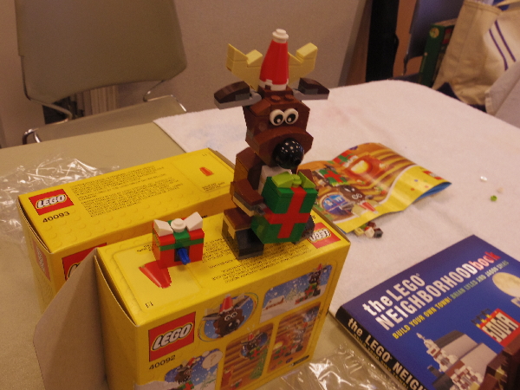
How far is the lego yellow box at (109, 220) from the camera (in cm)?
32.6
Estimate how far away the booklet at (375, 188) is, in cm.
57.3
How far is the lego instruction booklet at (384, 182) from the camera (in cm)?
57.3
